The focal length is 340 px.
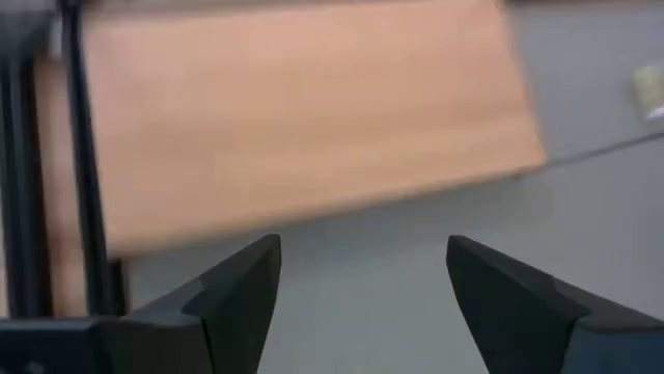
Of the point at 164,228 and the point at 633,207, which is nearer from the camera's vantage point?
the point at 164,228

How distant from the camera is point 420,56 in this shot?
1.038 feet

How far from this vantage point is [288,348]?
0.306 metres

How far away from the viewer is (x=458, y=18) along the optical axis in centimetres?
32.8

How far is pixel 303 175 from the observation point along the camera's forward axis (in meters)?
0.284

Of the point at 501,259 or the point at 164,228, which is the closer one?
the point at 501,259

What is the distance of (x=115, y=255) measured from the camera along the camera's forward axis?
25.9cm

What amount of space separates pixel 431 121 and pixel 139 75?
0.253 meters

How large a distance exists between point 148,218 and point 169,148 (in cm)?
5.8

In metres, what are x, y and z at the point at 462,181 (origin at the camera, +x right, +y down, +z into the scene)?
(0.117, -0.008, 0.309)

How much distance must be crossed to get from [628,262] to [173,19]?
52.6 cm

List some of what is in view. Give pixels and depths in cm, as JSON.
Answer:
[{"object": "shelf", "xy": [301, 114], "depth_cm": 29.0}]

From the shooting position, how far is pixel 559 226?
14.43 inches

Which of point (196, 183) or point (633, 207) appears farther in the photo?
point (633, 207)

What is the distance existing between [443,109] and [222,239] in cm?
23.7

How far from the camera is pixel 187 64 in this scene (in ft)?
0.917

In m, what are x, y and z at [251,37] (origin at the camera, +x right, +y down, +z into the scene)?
(-0.073, -0.132, 0.291)

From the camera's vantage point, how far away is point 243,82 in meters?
0.285
